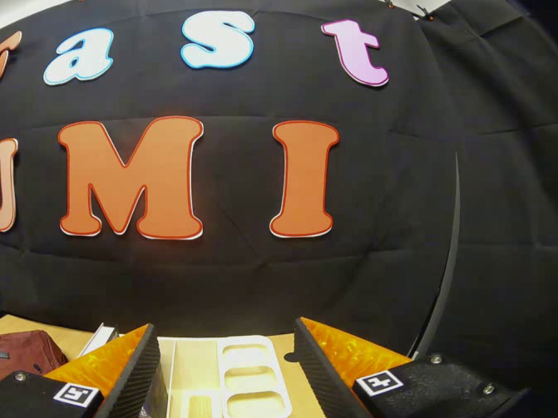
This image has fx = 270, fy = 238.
**Question:** I want to know how far the point at (x=439, y=254) is from the white bookshelf @ (x=254, y=394). In cm, please.
**Answer:** 73.3

**Question:** how much farther is the point at (x=169, y=17) compared to the white bookshelf @ (x=254, y=394)
In cm, please.
**Answer:** 12.3

**Question:** How far back from the lens is the point at (x=34, y=187) (cm)?
**Answer:** 42.9

**Question:** Find which of the point at (x=439, y=254) and the point at (x=255, y=197) lies farther from the camera.
**Answer:** point at (x=439, y=254)

**Question:** If I'm looking through this camera, how far away is the point at (x=177, y=169) (cm)?
**Answer:** 51.3

**Question:** Give me the range from the camera to the point at (x=208, y=153). In cm, please.
**Answer:** 52.5

**Question:** what depth is the point at (x=403, y=81) at
In cm, please.
**Answer:** 63.7

